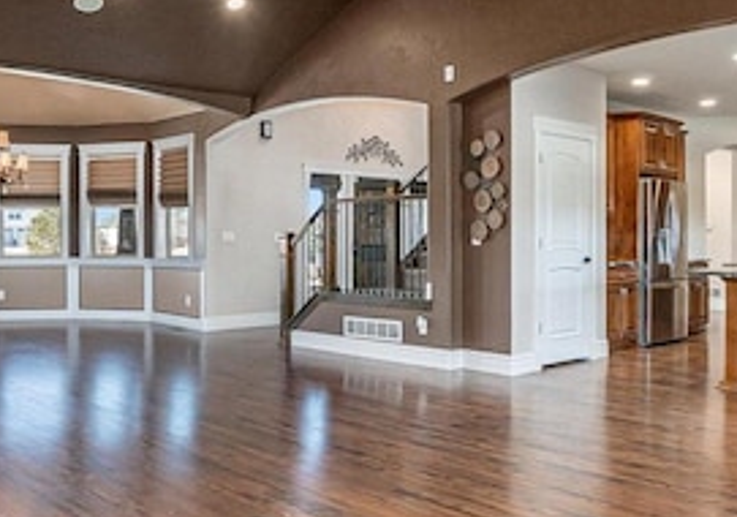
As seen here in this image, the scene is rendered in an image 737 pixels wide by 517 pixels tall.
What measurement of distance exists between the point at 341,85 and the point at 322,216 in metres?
1.53

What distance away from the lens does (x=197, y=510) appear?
3.48 metres

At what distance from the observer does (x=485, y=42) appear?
6898 mm

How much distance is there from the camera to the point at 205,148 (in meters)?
10.6

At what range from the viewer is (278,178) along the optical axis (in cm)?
1125

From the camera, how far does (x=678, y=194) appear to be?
9.29m

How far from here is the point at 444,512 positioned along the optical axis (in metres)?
3.40

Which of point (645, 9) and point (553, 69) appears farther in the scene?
point (553, 69)

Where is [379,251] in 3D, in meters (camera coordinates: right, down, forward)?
(0.12, -0.07, 8.88)

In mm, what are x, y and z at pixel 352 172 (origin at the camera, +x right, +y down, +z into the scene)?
(-208, -1178, 11913)

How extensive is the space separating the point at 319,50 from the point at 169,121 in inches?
138

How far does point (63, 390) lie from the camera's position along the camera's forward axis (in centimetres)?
640

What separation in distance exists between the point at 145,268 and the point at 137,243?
1.37 feet

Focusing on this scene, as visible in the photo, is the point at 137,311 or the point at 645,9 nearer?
the point at 645,9

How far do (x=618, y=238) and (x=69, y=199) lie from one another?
7397 mm

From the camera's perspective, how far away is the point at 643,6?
223 inches

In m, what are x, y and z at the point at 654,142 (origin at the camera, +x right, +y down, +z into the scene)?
(3.04, -1.22, 9.02)

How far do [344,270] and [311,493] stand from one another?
5.40 metres

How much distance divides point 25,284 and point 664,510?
33.8 feet

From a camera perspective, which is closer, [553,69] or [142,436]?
[142,436]

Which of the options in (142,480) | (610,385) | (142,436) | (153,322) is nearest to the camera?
(142,480)

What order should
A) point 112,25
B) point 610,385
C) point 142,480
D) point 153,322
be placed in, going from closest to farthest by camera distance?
point 142,480 < point 610,385 < point 112,25 < point 153,322

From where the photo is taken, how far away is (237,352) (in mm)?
8587
